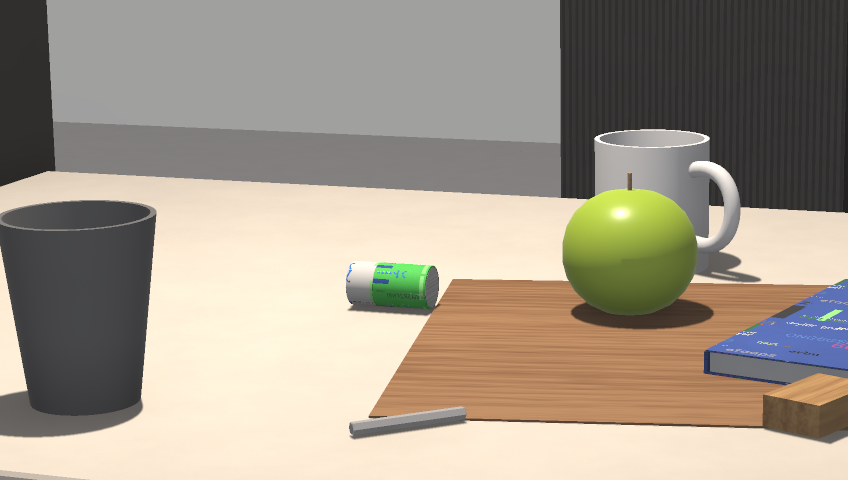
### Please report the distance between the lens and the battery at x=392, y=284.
1.3 m from the camera.

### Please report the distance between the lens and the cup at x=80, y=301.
1.1 m from the camera.

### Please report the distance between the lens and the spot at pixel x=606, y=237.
1.2 m from the camera.

